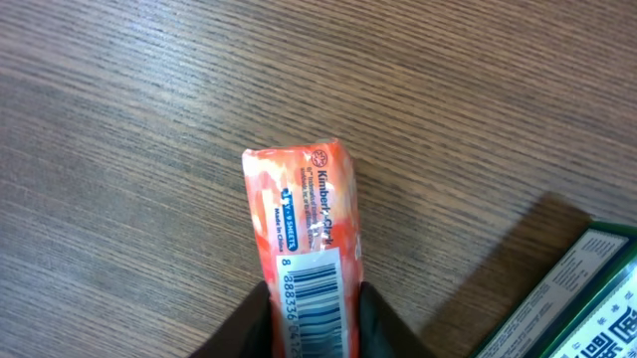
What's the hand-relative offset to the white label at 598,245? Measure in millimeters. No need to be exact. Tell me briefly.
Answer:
99 millimeters to the right, 3 millimeters up and 21 millimeters forward.
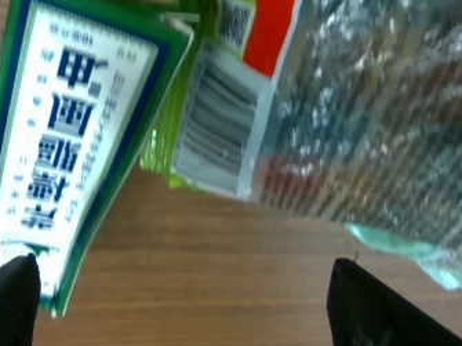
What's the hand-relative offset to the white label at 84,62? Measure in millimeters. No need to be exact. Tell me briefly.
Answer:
18 millimeters to the left, 45 millimeters up and 8 millimeters forward.
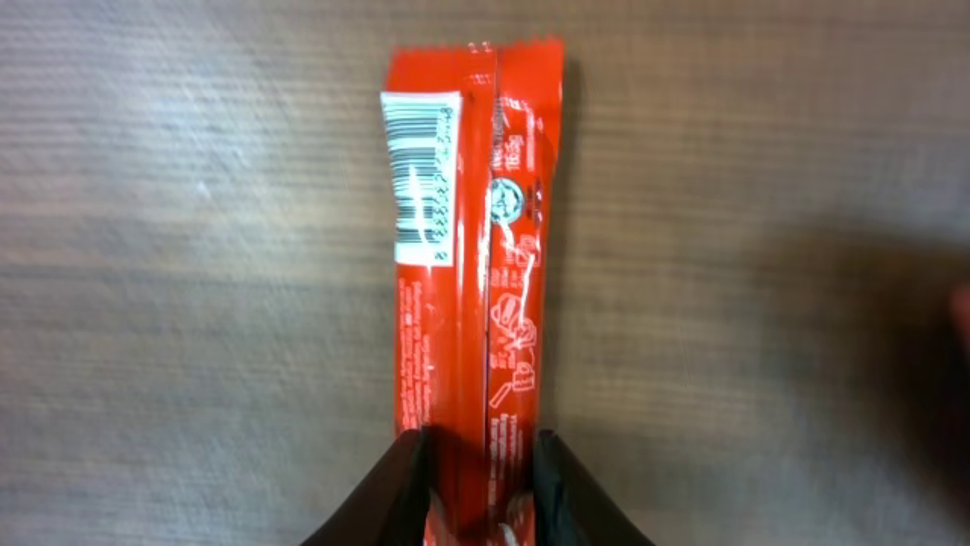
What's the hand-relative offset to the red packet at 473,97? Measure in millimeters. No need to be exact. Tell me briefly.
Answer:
1 millimeter to the left, 63 millimeters up and 18 millimeters forward.
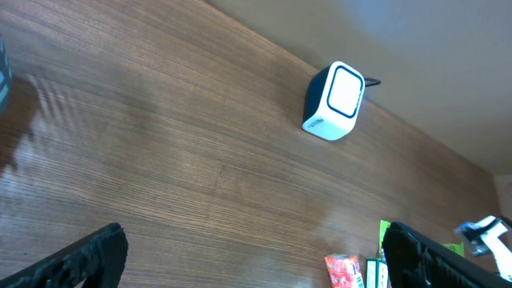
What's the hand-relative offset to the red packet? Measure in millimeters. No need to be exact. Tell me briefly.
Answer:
134 millimeters to the right, 274 millimeters down and 210 millimeters forward.
